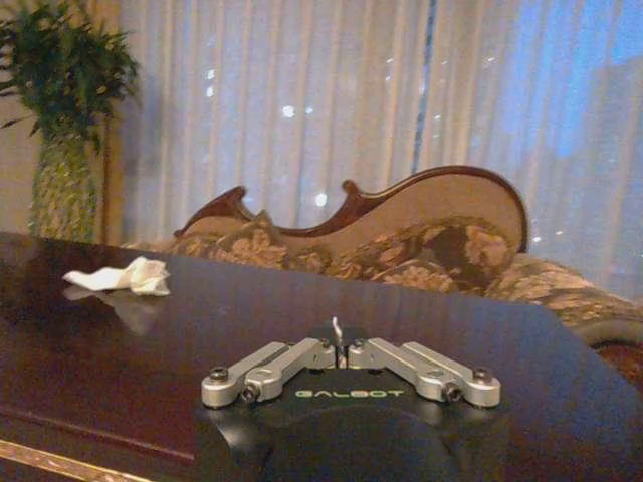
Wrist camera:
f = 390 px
please estimate depth for the surface at 420,85
I need it in meters. Reply in plain English.

It's about 2.36 m away.

whats closer to the camera the surface at 55,438 or the surface at 445,215
Reply in plain English.

That's the surface at 55,438.

What's the difference between how far the surface at 203,76 is and how far the surface at 426,301 is from the camera? I need it in meters. Reply in plain English.

Around 2.08 m deeper.

